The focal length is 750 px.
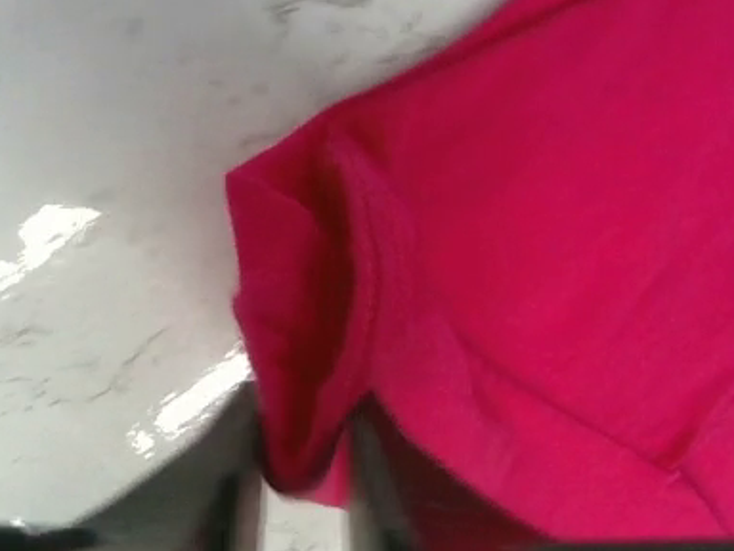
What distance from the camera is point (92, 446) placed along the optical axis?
0.644 ft

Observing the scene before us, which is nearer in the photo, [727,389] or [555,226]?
[555,226]

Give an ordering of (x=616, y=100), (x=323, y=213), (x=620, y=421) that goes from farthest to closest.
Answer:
(x=620, y=421) → (x=616, y=100) → (x=323, y=213)

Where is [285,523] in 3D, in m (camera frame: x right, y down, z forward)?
(-0.027, 0.082, 0.244)

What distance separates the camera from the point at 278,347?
0.531 feet

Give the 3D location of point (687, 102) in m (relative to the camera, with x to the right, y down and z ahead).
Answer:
(0.087, -0.047, 0.213)

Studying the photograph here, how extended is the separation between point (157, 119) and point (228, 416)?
0.072 metres

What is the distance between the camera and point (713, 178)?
0.767 ft

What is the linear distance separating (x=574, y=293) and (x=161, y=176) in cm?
13.4

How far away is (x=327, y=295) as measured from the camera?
172 mm

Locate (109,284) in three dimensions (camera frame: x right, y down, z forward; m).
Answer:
(-0.061, 0.002, 0.174)

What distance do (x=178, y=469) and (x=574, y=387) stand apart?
0.633 ft

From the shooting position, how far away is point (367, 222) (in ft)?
0.581

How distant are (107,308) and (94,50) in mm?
62

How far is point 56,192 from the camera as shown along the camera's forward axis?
0.516 feet

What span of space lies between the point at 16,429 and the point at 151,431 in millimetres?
35

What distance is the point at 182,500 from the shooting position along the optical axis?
0.084m

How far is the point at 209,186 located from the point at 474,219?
74mm

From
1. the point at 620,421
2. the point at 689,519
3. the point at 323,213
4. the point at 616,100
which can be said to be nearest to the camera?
the point at 323,213

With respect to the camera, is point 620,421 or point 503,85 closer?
point 503,85

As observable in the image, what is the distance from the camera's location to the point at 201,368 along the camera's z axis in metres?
0.197

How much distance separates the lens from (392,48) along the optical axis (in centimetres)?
17.2

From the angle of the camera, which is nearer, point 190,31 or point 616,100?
point 190,31
